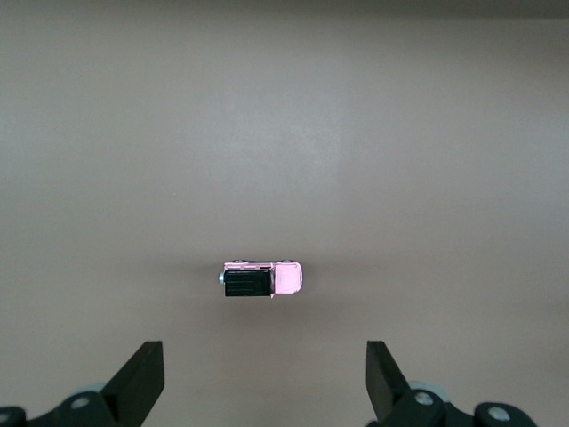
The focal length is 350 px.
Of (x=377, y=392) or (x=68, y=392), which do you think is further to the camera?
(x=68, y=392)

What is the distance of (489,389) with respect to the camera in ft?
1.990

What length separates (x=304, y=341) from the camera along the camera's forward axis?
1.936 ft

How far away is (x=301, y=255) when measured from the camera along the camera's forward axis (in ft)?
1.900

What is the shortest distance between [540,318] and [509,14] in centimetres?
51.5

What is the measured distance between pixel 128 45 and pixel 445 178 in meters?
0.559

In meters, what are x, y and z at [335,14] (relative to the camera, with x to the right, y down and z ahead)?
(0.077, -0.325, 0.548)

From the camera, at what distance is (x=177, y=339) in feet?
1.912

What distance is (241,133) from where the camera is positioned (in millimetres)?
559

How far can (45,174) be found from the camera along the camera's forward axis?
0.554 m

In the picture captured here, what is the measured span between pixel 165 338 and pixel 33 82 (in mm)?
465

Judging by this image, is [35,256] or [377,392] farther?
[35,256]

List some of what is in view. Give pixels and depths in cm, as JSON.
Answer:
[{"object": "toy", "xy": [263, 280], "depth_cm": 53.2}]

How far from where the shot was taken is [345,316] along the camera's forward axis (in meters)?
0.589

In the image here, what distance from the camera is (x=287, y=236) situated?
576 mm

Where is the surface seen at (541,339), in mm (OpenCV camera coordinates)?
(450, 215, 603)

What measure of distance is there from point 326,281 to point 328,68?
351mm
